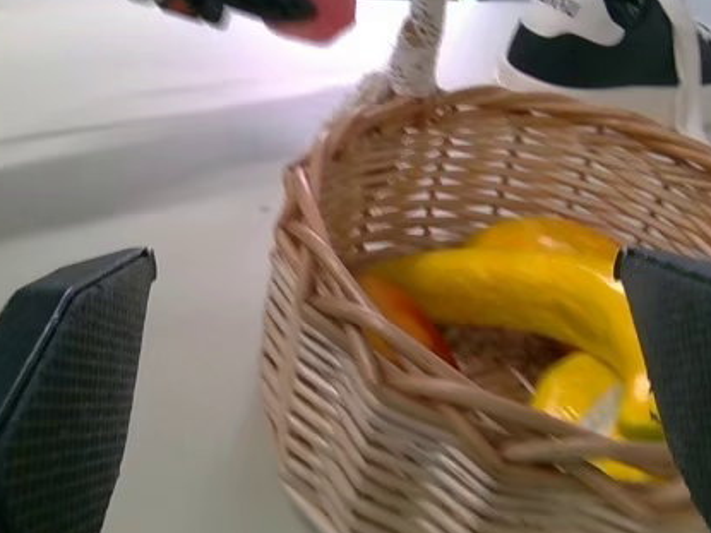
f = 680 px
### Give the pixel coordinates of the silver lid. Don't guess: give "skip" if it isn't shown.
skip

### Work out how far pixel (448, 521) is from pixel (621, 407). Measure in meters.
0.065

